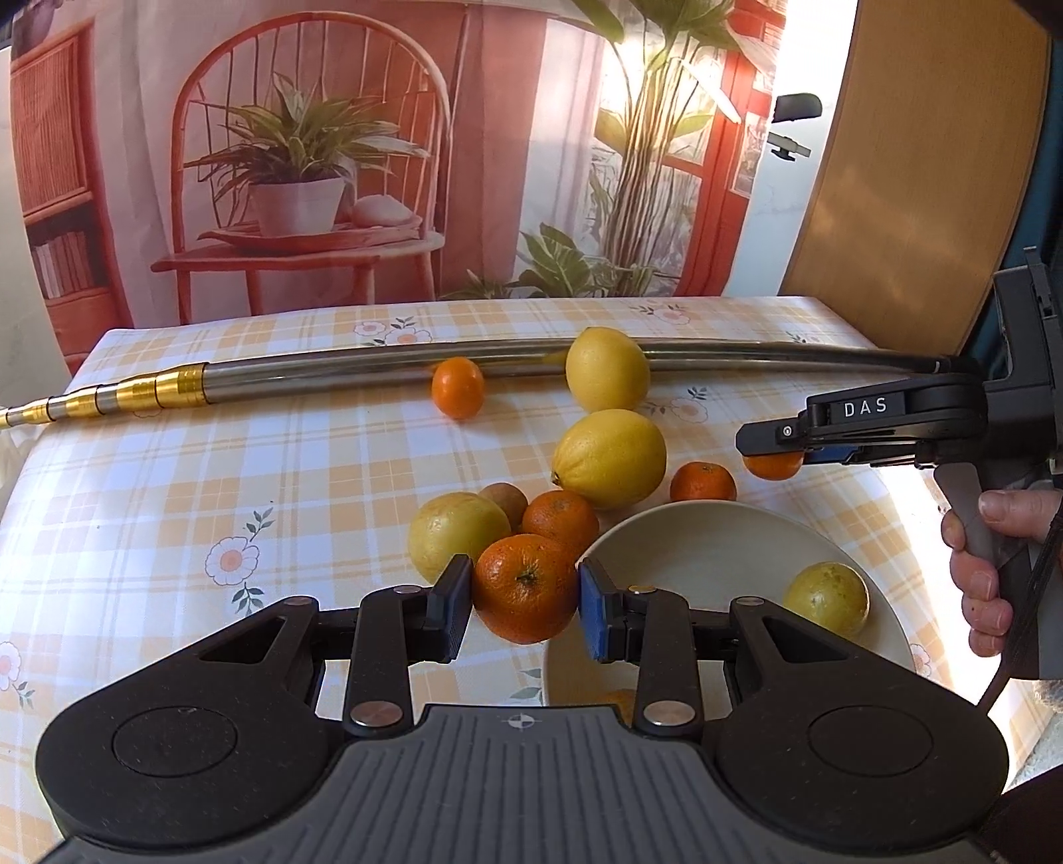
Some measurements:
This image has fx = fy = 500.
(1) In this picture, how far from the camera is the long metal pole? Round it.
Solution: About 11 in
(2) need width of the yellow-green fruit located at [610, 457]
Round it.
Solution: About 2 in
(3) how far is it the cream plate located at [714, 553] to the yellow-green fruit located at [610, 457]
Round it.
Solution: About 3 in
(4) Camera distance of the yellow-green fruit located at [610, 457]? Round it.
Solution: About 10 in
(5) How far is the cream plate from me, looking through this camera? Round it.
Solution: About 10 in
